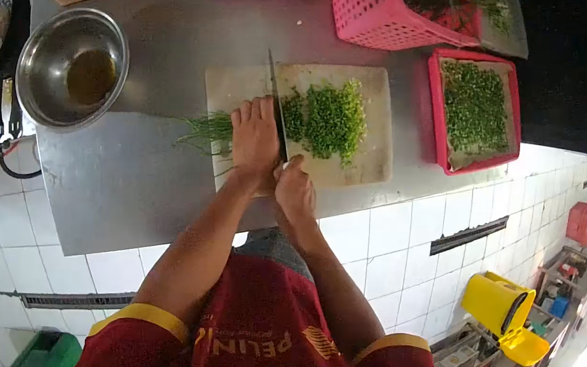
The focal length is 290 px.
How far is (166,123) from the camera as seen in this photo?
1.469 ft

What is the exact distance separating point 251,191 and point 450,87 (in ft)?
1.755

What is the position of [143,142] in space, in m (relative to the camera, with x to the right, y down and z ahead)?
(-0.249, -0.071, 0.439)

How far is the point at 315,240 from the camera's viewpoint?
0.437 meters

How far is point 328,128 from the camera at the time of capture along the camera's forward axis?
51.8 centimetres

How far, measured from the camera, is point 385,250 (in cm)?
162.4

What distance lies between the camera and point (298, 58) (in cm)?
49.8

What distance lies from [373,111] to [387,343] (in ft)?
1.346

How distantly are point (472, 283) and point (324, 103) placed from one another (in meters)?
2.254

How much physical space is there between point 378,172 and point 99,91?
54.8 cm

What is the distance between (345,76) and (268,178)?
245 mm

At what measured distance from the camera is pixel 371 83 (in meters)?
0.538

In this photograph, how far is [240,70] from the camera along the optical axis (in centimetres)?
46.4

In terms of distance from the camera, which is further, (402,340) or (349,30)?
(349,30)

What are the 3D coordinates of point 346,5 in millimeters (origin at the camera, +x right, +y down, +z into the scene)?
(104, -307, 436)

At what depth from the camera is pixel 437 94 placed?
0.562 meters

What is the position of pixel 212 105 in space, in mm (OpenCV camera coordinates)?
(-133, -132, 461)

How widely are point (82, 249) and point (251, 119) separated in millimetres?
394

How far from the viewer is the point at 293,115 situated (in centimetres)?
49.7
